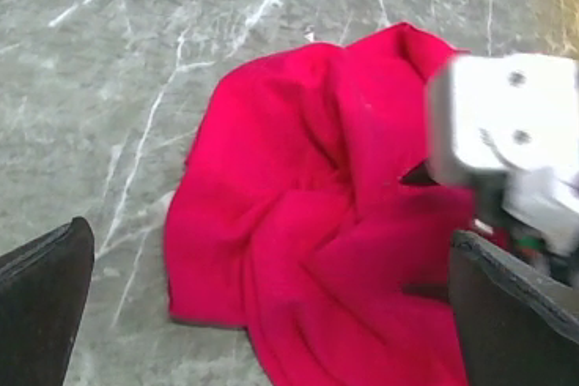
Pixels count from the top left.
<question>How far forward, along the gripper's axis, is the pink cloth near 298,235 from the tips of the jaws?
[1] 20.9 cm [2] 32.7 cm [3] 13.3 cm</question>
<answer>[3]</answer>
